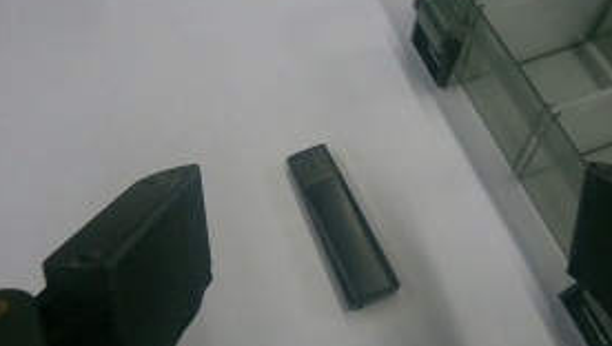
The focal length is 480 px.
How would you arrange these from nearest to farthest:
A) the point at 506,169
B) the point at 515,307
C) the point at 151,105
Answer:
the point at 515,307 < the point at 506,169 < the point at 151,105

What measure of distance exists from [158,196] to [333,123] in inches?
4.49

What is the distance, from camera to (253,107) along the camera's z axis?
0.201 metres

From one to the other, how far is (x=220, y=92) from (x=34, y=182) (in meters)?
0.078

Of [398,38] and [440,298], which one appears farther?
[398,38]

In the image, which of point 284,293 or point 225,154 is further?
point 225,154

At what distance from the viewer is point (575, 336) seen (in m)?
0.144

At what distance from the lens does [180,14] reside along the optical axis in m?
0.230

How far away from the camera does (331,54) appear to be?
0.211m

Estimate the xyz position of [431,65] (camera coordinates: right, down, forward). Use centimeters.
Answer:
(5.1, -4.4, 19.4)

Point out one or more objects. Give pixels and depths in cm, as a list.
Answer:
- stick (342, 227): 16.2 cm

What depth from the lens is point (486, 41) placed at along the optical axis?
157 millimetres

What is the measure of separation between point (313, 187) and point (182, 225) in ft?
0.275

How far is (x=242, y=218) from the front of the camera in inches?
6.96

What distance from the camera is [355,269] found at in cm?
15.5

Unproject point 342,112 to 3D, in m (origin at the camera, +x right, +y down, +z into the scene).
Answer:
(0.015, -0.024, 0.195)

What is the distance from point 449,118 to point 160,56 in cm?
12.6

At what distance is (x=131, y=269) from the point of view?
0.074 metres
